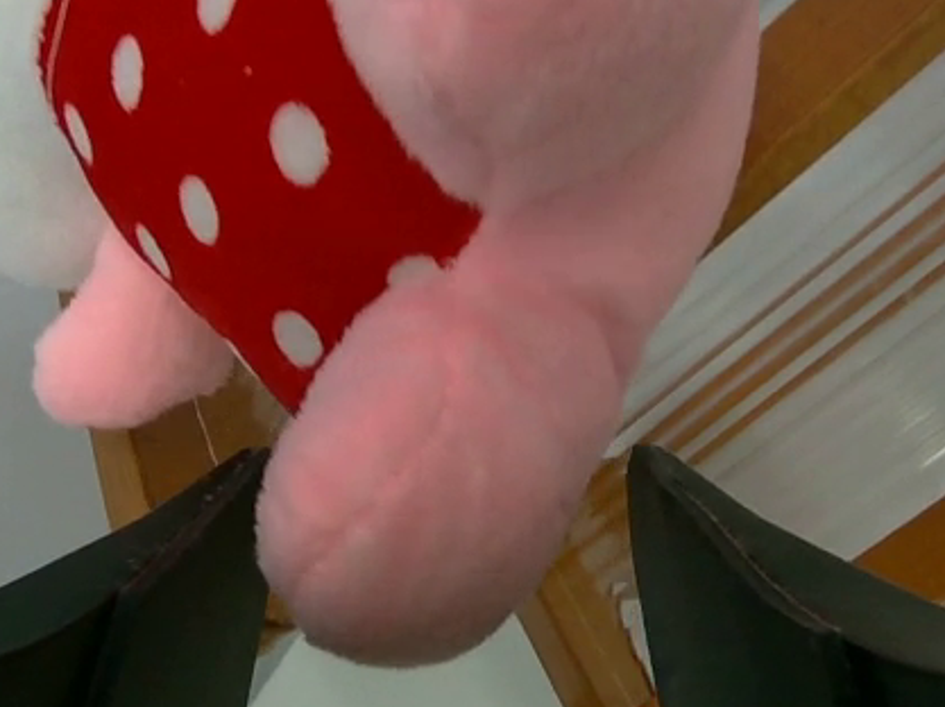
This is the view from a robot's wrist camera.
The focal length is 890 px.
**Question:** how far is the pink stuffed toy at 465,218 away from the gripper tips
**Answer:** around 72mm

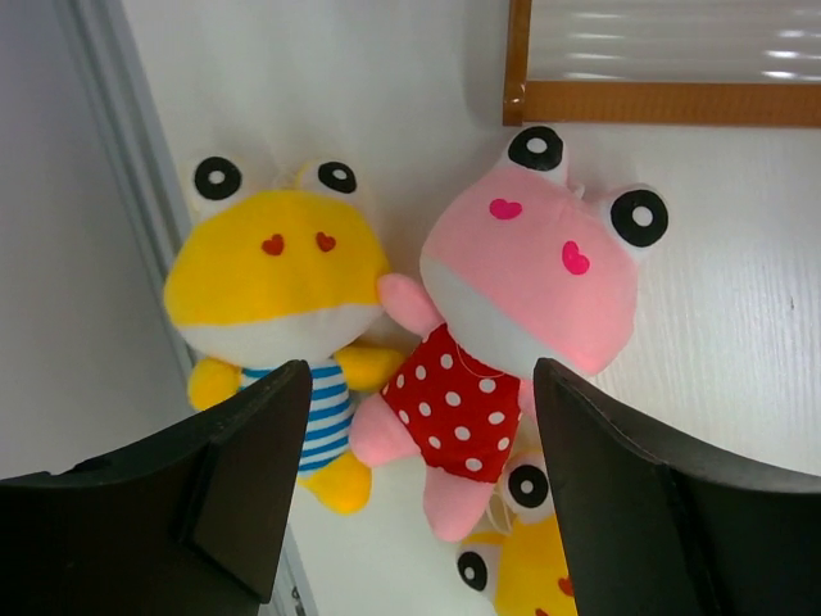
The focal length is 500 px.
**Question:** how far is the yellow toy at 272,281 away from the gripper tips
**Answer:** around 121mm

